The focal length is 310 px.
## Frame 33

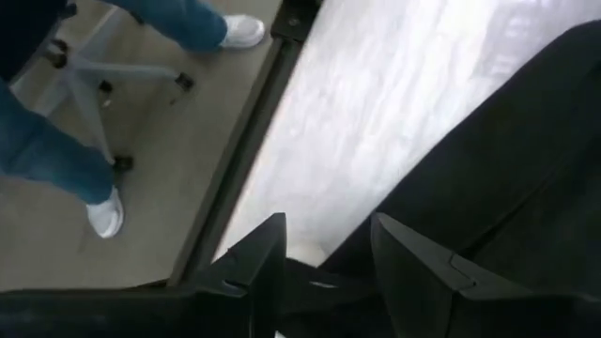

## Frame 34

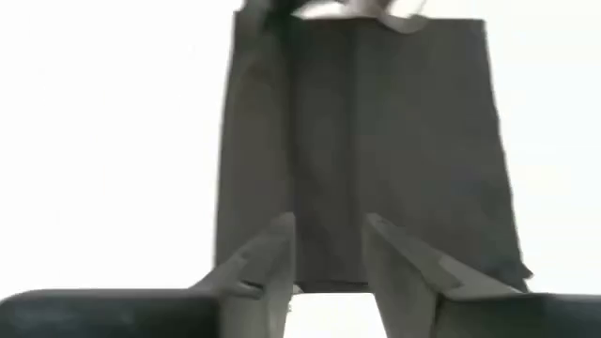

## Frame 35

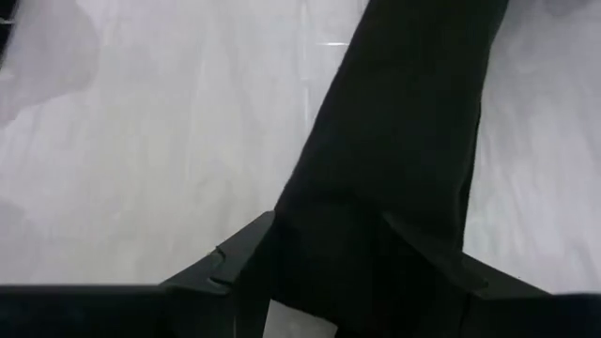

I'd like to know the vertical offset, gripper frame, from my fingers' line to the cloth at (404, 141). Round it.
About 2 centimeters up.
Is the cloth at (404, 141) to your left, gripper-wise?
no
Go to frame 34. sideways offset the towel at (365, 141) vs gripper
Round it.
4 centimeters to the right to line up with the towel at (365, 141).
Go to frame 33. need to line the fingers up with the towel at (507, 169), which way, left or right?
The towel at (507, 169)? right.
